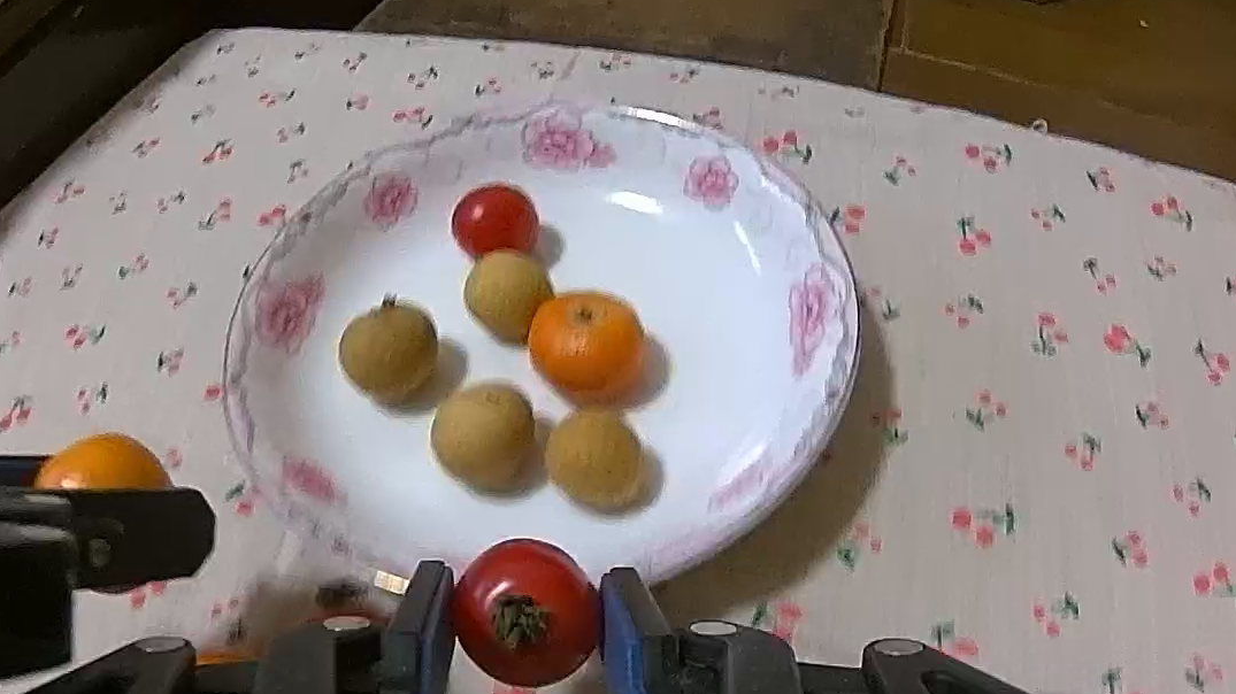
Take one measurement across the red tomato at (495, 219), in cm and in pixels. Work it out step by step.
True span: about 2.9 cm
Edges: (451, 225), (538, 215)
Apparent span = sqrt((538 - 451)^2 + (225 - 215)^2) = 88 px
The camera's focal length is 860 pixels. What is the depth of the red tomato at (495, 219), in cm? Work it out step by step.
Distance = focal length * true span / apparent span = 860 * 2.9 / 88 = 28.3 cm
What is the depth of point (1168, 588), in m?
0.189
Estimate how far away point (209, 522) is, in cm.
17.3
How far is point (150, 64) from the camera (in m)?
0.440
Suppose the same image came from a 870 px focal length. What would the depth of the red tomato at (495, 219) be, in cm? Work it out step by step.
Distance = focal length * true span / apparent span = 870 * 2.9 / 88 = 28.7 cm
